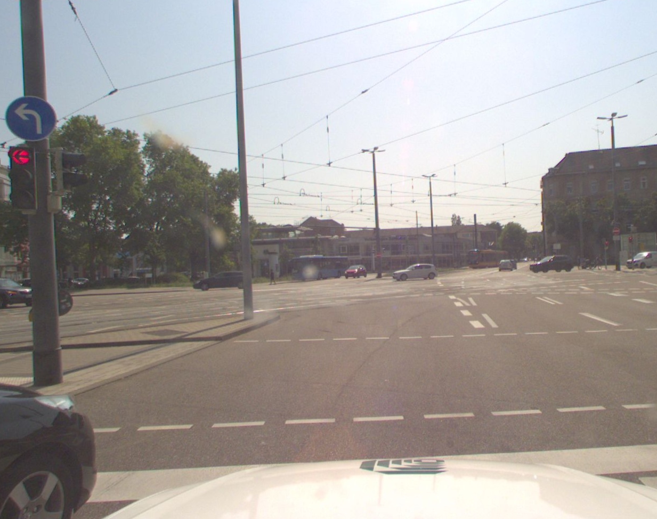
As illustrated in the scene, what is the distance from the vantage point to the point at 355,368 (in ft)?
25.2

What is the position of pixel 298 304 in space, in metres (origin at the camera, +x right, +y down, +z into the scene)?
(-1.12, 1.80, 21.34)

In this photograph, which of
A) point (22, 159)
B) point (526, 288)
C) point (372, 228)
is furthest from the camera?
point (22, 159)

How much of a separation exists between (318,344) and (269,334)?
197 cm

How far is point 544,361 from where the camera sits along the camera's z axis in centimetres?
765

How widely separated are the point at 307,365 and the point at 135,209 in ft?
201

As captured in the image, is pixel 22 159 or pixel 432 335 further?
pixel 22 159

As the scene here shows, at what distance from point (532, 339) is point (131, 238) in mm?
63403

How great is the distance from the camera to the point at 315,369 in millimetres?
7705

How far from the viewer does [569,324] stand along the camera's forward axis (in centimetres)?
1213

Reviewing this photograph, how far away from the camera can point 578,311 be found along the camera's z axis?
14.9 meters

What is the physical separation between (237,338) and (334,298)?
42.1 feet

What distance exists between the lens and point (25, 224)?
61.4m

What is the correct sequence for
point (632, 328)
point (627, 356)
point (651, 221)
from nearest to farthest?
point (627, 356)
point (632, 328)
point (651, 221)

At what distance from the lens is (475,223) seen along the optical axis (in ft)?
179

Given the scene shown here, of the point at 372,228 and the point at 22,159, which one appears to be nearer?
the point at 372,228

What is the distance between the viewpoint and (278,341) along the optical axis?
36.2 feet

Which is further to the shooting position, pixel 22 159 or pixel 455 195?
pixel 22 159

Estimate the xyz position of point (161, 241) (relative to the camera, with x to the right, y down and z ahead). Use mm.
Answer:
(-20620, -2258, 68724)

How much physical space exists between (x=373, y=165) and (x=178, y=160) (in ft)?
94.2

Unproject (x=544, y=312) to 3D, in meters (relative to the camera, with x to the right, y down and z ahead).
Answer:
(6.54, 1.57, 14.83)

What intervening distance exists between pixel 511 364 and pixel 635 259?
53608 mm

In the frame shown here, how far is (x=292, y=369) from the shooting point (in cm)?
789
